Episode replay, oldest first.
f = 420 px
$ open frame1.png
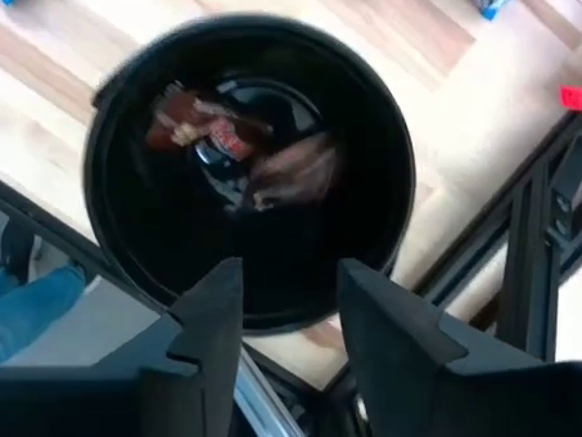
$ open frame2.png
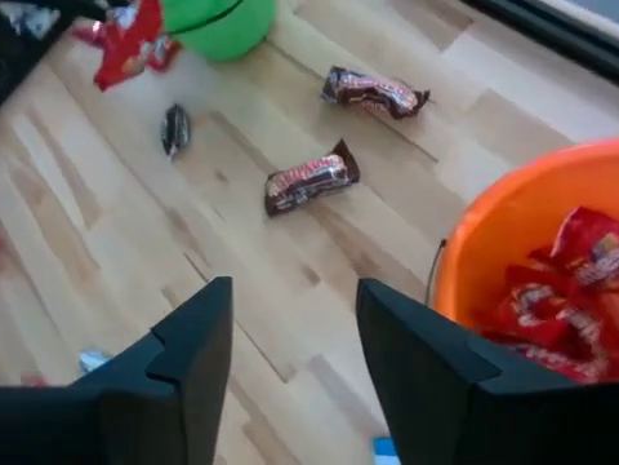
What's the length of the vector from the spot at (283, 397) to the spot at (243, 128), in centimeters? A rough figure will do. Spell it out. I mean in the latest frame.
twenty-seven centimetres
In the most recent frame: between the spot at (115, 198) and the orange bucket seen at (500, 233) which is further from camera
the spot at (115, 198)
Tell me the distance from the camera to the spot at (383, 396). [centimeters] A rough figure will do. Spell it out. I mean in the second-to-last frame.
eight centimetres
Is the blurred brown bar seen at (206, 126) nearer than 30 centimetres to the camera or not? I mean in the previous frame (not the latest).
yep
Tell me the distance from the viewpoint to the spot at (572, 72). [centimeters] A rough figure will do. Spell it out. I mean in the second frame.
thirty-six centimetres
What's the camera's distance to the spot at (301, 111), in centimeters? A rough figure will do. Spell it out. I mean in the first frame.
twenty-six centimetres
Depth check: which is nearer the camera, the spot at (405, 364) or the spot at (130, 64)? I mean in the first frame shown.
the spot at (405, 364)
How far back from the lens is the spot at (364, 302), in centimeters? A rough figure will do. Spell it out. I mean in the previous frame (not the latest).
nine centimetres
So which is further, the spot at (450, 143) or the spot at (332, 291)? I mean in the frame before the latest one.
the spot at (450, 143)
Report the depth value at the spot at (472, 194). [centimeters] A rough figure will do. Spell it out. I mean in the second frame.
thirty-six centimetres
